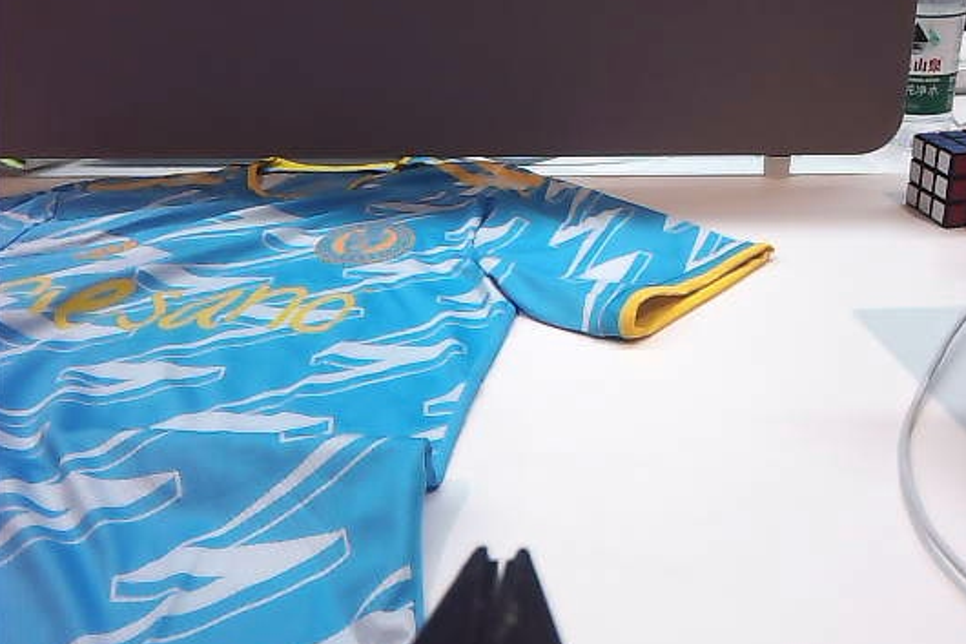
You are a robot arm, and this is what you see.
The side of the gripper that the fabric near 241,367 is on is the left.
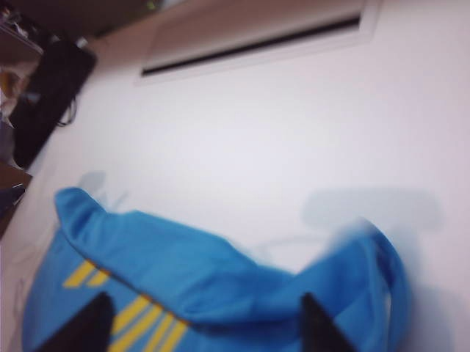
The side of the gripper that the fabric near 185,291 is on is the left.
